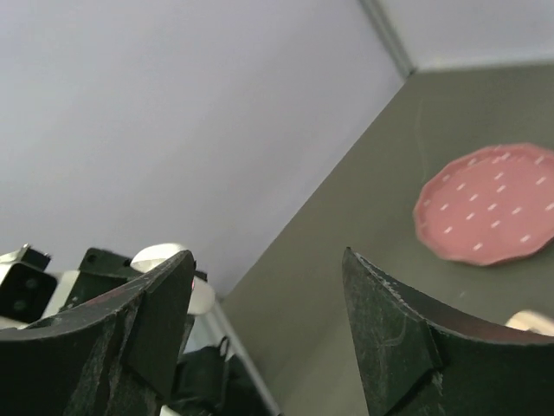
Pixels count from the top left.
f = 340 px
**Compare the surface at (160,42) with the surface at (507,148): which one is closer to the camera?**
The surface at (507,148).

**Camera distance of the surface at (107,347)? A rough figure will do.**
Around 69 mm.

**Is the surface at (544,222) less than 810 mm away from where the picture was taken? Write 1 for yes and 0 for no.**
1

